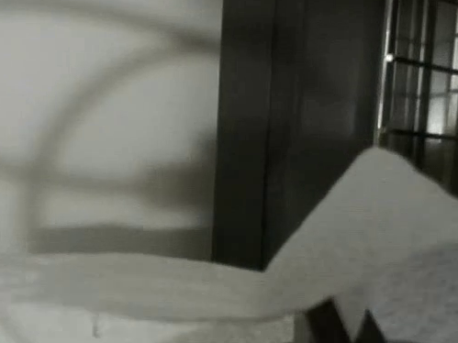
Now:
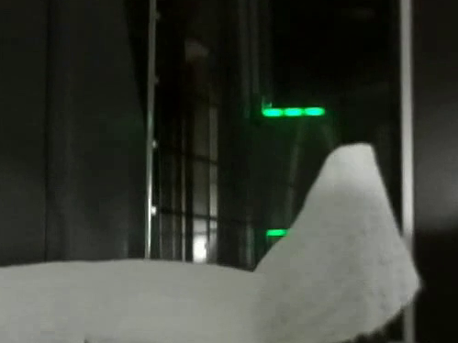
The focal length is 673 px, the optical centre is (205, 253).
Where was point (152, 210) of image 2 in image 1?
[387, 60]
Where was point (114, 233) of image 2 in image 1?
[341, 86]
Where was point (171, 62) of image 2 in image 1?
out of view
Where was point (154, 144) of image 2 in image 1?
out of view
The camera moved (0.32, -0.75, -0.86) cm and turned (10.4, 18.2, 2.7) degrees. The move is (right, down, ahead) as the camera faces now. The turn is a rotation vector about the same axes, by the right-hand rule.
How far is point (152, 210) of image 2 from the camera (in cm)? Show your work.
Same point in image 1: (387, 60)
Lens distortion: small
Corrected for the turn = (387, 60) rotated by (-10.4, -18.2, -2.7) degrees = (160, 189)
Disparity in y = 189 - 210 = -21 px
Pixels from centre = 189 - 253 = -64 px
Depth = (focal length × move down - pixels from centre × move ahead) / disparity = (673 × (-0.75) - (-64) × (-0.86)) / (-21) = (-504.75 - 55.04) / (-21) = -559.79 / (-21) = 26.7 cm
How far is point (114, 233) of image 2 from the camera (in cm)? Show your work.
Same point in image 1: (341, 86)
Lens distortion: small
Corrected for the turn = (341, 86) rotated by (-10.4, -18.2, -2.7) degrees = (119, 213)
Disparity in y = 213 - 233 = -20 px
Pixels from centre = 213 - 253 = -40 px
Depth = (focal length × move down - pixels from centre × move ahead) / disparity = (673 × (-0.75) - (-40) × (-0.86)) / (-20) = (-504.75 - 34.4) / (-20) = -539.15 / (-20) = 27.0 cm
